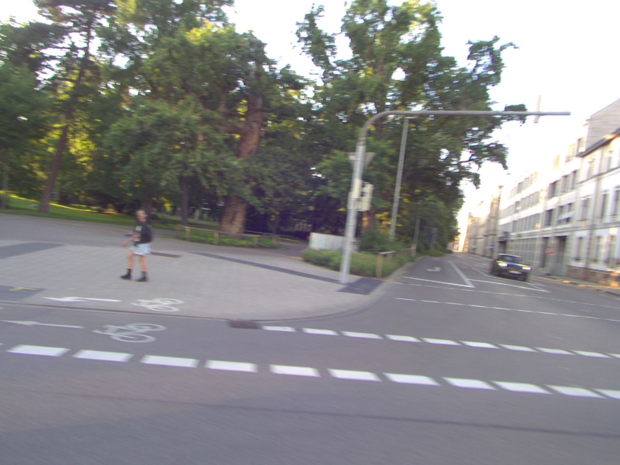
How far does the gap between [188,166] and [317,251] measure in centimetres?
749

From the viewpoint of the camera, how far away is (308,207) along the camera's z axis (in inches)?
2538

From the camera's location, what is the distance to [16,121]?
23.6 meters

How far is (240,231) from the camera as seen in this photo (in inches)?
1012

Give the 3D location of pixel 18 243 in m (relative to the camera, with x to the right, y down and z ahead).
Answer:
(-9.09, 0.34, 11.54)

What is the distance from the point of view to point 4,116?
77.5 ft

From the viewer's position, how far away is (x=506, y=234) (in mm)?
74371

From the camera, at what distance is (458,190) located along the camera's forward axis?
3187 centimetres

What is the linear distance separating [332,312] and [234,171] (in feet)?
43.7

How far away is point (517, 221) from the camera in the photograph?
68.5 m

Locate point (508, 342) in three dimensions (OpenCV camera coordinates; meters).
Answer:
(3.63, 1.94, 7.12)

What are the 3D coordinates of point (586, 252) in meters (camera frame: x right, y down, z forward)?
(25.13, 1.75, 35.76)

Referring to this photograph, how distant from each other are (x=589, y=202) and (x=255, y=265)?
36.5 meters

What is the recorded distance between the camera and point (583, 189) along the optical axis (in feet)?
128

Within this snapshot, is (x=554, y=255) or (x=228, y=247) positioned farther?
(x=554, y=255)

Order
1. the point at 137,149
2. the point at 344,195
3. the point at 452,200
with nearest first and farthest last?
1. the point at 344,195
2. the point at 137,149
3. the point at 452,200

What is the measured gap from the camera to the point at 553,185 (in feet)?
166

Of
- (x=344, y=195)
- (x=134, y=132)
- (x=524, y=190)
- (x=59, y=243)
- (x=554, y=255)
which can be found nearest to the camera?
(x=59, y=243)

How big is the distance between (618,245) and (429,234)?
2532 centimetres

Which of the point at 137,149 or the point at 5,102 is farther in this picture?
the point at 5,102

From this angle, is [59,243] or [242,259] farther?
[242,259]

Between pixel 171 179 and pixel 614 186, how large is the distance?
115 ft

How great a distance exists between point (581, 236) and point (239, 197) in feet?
114
